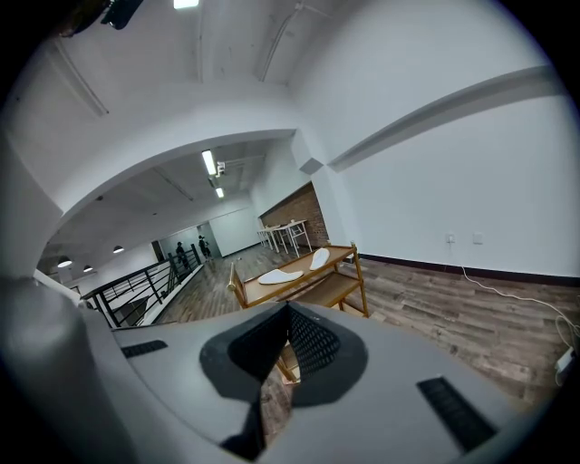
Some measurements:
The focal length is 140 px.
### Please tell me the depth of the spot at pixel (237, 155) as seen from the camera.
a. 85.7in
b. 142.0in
b

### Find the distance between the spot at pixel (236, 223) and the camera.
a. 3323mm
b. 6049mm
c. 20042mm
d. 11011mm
b

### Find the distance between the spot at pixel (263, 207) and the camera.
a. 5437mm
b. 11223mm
a

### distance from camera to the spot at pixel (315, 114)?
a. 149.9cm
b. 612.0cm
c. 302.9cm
a

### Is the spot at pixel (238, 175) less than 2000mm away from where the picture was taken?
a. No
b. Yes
a

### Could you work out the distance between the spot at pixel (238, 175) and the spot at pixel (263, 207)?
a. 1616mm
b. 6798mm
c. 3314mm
a

